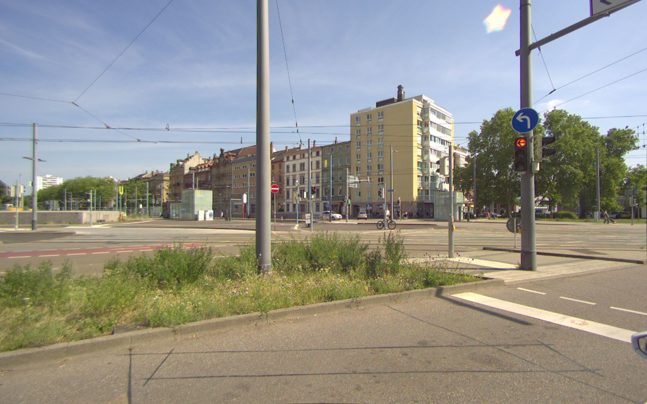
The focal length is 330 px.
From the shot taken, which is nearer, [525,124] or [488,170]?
[525,124]

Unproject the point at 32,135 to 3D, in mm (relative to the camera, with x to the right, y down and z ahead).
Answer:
(-20380, -4610, 23002)

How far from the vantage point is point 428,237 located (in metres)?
17.1

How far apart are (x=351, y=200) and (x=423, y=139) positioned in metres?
19.9

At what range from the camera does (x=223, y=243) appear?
13898 mm

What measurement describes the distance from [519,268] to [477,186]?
57.7 meters

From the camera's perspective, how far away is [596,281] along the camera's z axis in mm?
6733

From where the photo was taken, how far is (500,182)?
6201cm

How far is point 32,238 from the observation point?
16.1m

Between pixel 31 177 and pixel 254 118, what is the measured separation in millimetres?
25256

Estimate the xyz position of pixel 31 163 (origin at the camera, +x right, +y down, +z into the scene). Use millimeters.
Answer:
(-20411, -2708, 22985)

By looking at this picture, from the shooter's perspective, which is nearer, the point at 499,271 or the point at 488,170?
the point at 499,271

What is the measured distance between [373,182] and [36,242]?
6179cm

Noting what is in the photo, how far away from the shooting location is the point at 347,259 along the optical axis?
7145 mm

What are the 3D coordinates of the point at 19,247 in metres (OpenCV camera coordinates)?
(-10.99, 1.49, 11.89)

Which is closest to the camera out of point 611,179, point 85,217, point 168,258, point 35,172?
point 168,258

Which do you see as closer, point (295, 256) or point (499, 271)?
point (295, 256)

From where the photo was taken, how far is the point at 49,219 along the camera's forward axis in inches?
1381

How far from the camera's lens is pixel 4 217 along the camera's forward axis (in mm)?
34825

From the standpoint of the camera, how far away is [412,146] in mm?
65819

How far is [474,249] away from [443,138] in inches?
2637

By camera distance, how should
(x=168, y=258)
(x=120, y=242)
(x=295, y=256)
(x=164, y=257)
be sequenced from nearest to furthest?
(x=168, y=258) < (x=164, y=257) < (x=295, y=256) < (x=120, y=242)

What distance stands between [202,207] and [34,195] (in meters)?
24.3
